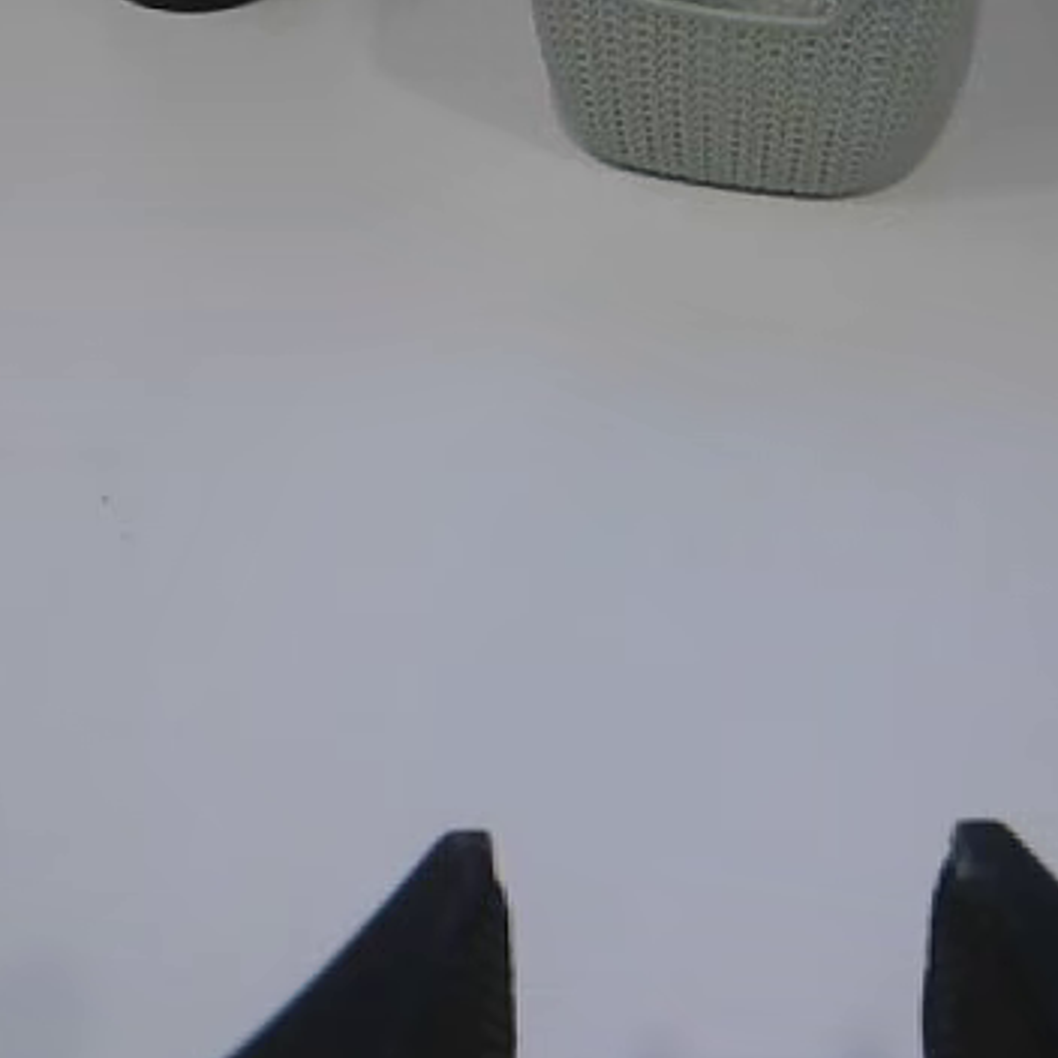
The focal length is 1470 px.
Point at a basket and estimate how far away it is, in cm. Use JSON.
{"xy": [752, 43], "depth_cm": 46.2}
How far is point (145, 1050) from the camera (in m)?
0.33
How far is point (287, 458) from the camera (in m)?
0.43
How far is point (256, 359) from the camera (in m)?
0.46
